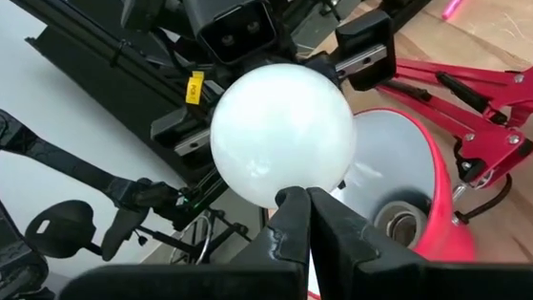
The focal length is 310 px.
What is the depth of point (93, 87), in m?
2.476
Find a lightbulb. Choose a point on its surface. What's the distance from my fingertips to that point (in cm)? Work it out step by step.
Where the fingertips would meet: pixel (309, 199), depth: about 10.9 cm
Lightbulb: pixel (281, 124), depth: about 12.4 cm
Forward = object depth - fingertip depth = 12.4 - 10.9 = 1.5 cm
Right of the fingertips: about -1.0 cm
Down from the fingertips: about -2.7 cm
Total distance = sqrt(forward^2 + right^2 + down^2) = sqrt(1.5^2 + (-1.0)^2 + (-2.7)^2) = 3.2 cm
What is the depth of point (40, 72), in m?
2.322
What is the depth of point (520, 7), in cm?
33.4
